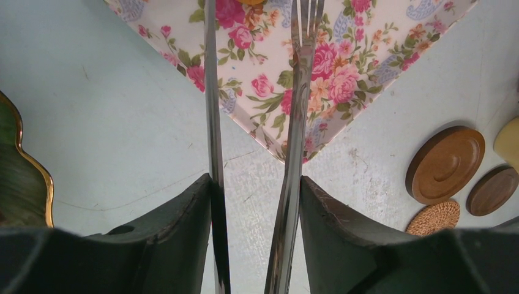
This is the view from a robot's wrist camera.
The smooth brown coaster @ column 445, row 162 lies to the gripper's right.
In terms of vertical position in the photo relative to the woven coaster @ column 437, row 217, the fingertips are further up.
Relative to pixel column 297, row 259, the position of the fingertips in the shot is higher.
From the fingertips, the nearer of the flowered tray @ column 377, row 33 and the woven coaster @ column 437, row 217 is the flowered tray.
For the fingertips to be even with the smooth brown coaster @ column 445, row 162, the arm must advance 11 centimetres.
